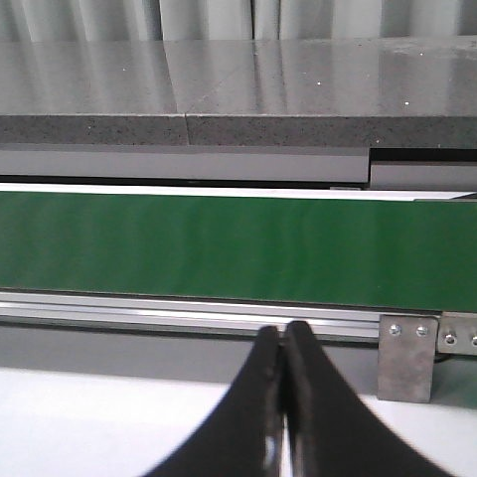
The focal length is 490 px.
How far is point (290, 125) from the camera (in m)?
0.571
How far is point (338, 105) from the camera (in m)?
0.597
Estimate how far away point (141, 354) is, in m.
0.365
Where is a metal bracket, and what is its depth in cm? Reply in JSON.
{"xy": [407, 357], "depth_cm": 29.9}
